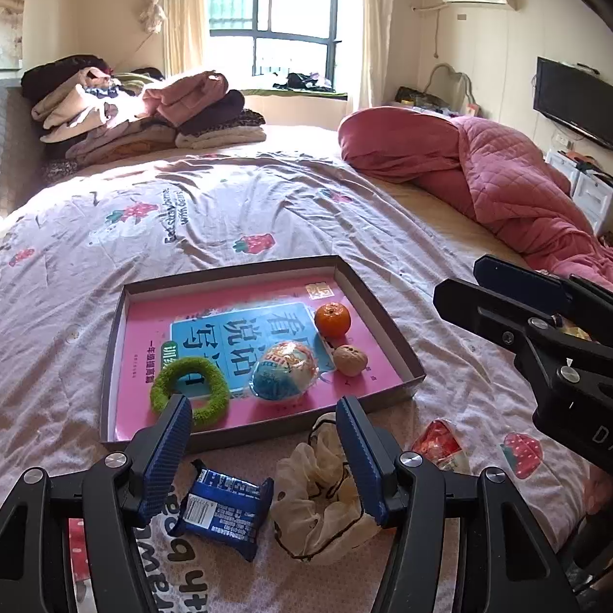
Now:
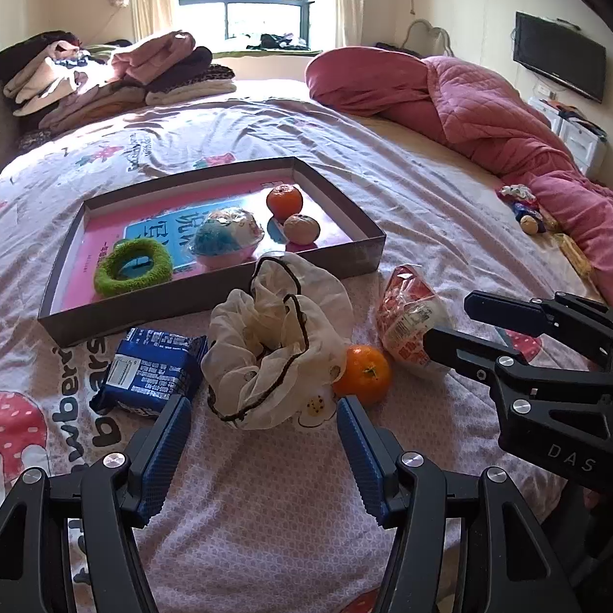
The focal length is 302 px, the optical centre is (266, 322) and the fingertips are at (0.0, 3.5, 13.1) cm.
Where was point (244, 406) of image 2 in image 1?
[311, 551]
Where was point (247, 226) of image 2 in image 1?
[306, 369]
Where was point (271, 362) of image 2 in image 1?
[330, 513]
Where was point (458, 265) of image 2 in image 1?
[482, 387]
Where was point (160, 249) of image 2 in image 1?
[217, 374]
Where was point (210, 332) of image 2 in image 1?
[278, 482]
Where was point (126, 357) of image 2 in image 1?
[202, 499]
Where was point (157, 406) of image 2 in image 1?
[235, 543]
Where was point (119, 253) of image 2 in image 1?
[173, 370]
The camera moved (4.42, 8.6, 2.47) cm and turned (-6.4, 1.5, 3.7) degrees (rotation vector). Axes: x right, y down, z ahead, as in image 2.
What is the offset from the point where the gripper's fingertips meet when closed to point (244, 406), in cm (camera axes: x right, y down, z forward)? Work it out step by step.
In image 1: (311, 551)
Lens distortion: too large to triangulate
Depth by eye ≈ 14.3 cm
Right of the camera = (x - centre x) × depth / focal length = (244 - 266) × 14.3 / 302 = -1.0 cm
Down from the camera = (y - centre y) × depth / focal length = (406 - 322) × 14.3 / 302 = 4.0 cm
From the fingertips = (right, down, depth) - fingertips = (-1.0, 4.0, 14.3) - (0.0, 3.5, 13.1) = (-1.0, 0.5, 1.2) cm
Would the fingertips close on that exact spot? maybe
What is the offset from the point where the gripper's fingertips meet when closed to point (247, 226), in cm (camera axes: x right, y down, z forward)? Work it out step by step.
In image 1: (306, 369)
Lens distortion: small
With the camera's turn undone = (306, 369) rotated by (6.4, -1.5, -3.7) degrees = (299, 332)
Parallax in y = 332 - 226 = 106 px
Pixels from centre = 332 - 322 = 10 px
Depth = (focal length × move down - pixels from centre × move ahead) / parallax = (302 × 8.6 - 10 × 2.47) / 106 = (2597.2 - 24.7) / 106 = 2572.5 / 106 = 24.3 cm
Right of the camera ≈ -1.6 cm
Down from the camera ≈ -8.1 cm
From the fingertips = (right, down, depth) - fingertips = (-1.6, -8.1, 24.3) - (0.0, 3.5, 13.1) = (-1.6, -11.6, 11.2) cm
Would the fingertips close on that exact spot? no
